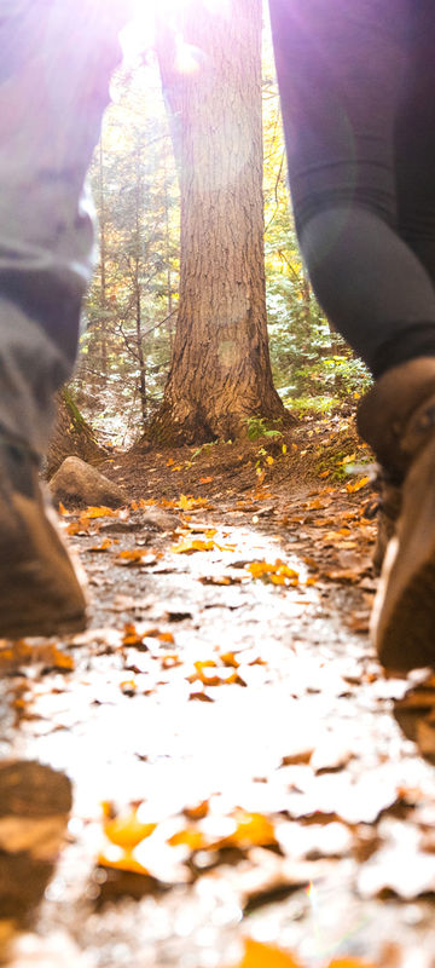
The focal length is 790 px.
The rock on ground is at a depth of 3.52 m.
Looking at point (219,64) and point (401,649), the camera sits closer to point (401,649).
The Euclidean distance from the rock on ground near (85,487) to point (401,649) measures 2.08 m.
